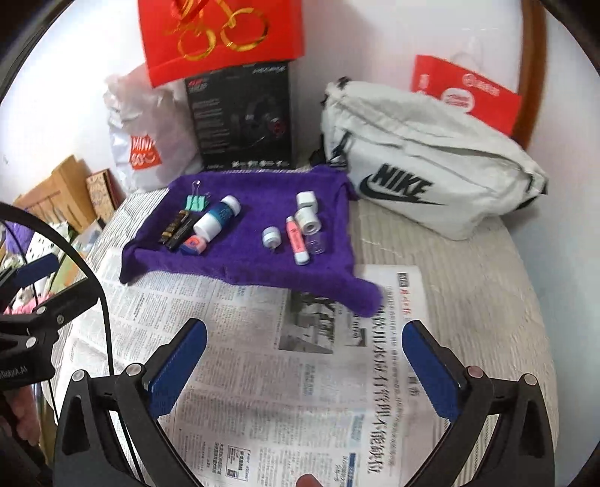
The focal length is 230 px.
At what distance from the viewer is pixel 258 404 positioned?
0.194 metres

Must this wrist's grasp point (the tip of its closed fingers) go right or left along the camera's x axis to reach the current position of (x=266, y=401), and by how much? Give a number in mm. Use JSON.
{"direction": "left", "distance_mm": 40}

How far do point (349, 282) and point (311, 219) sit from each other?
11.5 centimetres

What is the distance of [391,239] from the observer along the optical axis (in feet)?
1.109

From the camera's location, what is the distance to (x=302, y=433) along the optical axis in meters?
0.175

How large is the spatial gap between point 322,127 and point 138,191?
0.461 m

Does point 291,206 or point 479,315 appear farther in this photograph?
point 291,206

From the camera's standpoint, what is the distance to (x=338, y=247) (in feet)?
0.943

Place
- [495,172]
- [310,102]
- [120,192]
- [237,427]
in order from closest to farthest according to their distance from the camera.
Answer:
[237,427]
[495,172]
[310,102]
[120,192]

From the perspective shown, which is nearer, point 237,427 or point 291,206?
point 237,427

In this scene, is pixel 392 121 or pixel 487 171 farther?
pixel 392 121

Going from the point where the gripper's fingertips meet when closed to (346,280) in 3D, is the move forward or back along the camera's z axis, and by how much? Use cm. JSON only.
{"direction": "forward", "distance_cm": 12.1}

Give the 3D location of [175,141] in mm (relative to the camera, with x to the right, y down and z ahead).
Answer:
(-268, -234, 381)

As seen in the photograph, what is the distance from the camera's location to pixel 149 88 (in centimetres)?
28.6

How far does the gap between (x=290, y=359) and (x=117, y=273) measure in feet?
1.074

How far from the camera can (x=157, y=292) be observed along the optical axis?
284 mm

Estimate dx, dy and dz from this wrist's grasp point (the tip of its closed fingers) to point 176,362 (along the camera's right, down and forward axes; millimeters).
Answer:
(-52, 6, -56)

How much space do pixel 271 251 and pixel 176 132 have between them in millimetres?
332

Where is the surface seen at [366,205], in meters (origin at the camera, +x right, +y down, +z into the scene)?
(0.108, -0.088, 0.390)

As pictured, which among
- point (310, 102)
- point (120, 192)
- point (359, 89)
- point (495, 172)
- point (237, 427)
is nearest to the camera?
point (237, 427)

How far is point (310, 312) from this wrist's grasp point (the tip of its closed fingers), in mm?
141

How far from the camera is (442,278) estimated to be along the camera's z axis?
28.8 centimetres

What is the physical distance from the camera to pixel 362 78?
0.374 m

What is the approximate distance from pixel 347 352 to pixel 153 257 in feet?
0.954

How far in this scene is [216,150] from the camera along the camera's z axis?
43.7 cm

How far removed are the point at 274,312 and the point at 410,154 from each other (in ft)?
0.961

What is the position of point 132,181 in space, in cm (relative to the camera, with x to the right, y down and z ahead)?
(-41.6, -17.8, 41.9)
